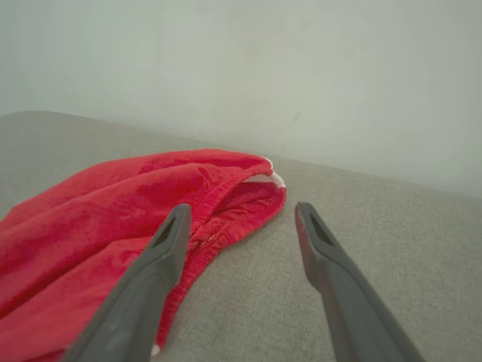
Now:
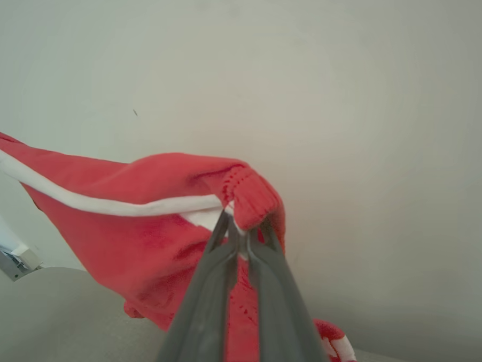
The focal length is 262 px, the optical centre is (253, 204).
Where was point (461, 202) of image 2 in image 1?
[404, 48]
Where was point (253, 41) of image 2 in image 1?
out of view
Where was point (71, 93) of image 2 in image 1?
out of view
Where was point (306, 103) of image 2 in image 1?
out of view
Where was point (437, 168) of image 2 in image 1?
[395, 17]
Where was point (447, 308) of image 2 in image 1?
[379, 144]
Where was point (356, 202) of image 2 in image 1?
[335, 46]
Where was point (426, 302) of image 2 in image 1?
[367, 139]
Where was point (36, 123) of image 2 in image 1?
out of view
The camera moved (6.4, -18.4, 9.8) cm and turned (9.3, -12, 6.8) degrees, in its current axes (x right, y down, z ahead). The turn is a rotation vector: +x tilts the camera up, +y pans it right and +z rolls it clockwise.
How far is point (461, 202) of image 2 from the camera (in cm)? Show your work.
In image 1: (404, 48)
Lens distortion: small
Corrected for the turn = (404, 48) rotated by (-9.3, 12, -6.8) degrees = (450, 63)
Parallax in y = 63 - 202 = -139 px
Pixels from centre = 63 - 204 = -141 px
Depth = (focal length × move down - pixels from centre × move ahead) / parallax = (262 × (-18.4) - (-141) × 9.8) / (-139) = (-4820.8 - (-1381.8)) / (-139) = -3439 / (-139) = 24.7 cm
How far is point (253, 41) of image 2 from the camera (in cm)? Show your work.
In image 1: out of view, so can't triangulate
Depth ≈ 25.0 cm
